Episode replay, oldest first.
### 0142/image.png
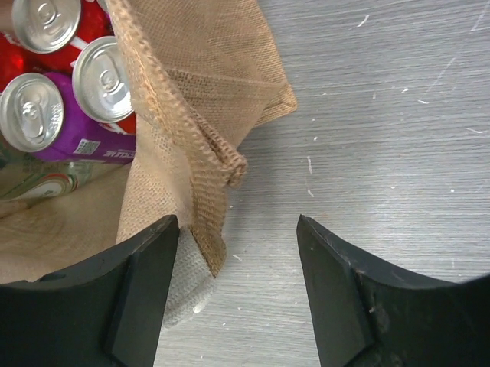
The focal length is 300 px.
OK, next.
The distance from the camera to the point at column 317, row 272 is 11.3 cm.
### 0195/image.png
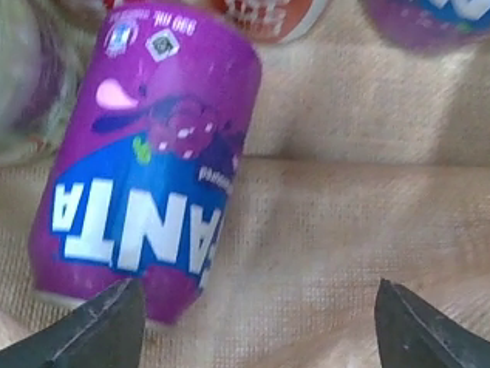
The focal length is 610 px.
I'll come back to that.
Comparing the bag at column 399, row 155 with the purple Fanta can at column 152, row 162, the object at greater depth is the bag.
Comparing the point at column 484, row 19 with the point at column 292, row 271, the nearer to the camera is the point at column 484, row 19.
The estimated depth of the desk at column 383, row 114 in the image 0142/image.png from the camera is 26.4 cm.
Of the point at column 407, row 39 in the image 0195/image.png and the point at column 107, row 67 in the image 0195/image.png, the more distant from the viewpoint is the point at column 407, row 39 in the image 0195/image.png.
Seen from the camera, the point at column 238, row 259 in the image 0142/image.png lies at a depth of 29.5 cm.
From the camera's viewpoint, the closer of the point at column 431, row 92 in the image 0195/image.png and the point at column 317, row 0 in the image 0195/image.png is the point at column 317, row 0 in the image 0195/image.png.
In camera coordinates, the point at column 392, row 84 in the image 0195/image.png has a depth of 28.2 cm.
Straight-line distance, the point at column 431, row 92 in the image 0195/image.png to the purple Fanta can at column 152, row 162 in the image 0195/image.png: 14.7 cm.
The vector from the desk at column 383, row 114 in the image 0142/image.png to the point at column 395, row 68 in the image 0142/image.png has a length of 4.1 cm.
